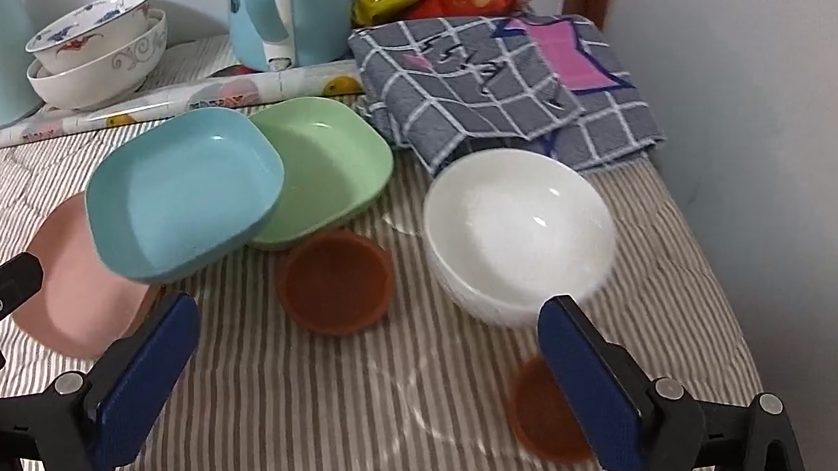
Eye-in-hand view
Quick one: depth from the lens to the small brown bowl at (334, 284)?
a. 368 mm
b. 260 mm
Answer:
b
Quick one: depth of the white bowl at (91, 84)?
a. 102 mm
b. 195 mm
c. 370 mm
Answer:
c
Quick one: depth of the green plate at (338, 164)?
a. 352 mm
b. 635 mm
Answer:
a
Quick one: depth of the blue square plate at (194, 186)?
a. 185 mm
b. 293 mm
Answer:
b
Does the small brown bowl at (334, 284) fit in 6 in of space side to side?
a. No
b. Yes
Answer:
b
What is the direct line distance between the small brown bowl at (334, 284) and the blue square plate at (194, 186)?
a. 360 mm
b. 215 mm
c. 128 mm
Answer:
c
